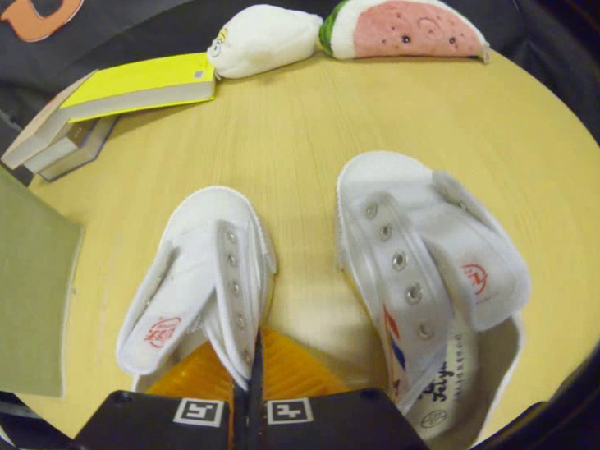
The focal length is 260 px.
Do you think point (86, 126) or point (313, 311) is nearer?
point (313, 311)

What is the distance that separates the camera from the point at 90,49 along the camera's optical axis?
1.170 feet

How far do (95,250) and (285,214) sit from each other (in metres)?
0.221

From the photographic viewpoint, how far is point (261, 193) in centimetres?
22.8

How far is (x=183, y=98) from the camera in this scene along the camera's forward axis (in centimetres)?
33.1

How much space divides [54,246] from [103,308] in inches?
4.04

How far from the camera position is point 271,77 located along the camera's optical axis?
13.44 inches

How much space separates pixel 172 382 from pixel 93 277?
0.214 m

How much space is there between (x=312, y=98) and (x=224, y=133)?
0.395 feet

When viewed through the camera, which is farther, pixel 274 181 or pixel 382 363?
pixel 274 181

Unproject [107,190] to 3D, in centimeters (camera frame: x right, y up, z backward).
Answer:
(-25.6, 5.4, -28.4)

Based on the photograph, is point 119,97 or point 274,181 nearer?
point 274,181

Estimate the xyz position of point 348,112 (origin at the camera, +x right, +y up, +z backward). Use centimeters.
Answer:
(5.9, 14.0, -26.3)

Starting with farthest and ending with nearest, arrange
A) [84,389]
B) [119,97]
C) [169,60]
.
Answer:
1. [169,60]
2. [119,97]
3. [84,389]

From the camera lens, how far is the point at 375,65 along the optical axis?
312 mm

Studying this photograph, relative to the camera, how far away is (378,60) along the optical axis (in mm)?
317

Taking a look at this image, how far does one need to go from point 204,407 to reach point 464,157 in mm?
272

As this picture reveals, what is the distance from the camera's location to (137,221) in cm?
24.3

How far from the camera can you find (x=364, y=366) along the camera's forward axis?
5.57 inches

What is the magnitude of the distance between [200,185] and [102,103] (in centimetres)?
27.2

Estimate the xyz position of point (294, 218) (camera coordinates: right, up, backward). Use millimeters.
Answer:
(-4, 6, -209)

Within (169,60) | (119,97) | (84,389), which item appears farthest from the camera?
(169,60)

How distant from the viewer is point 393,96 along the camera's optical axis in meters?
0.267
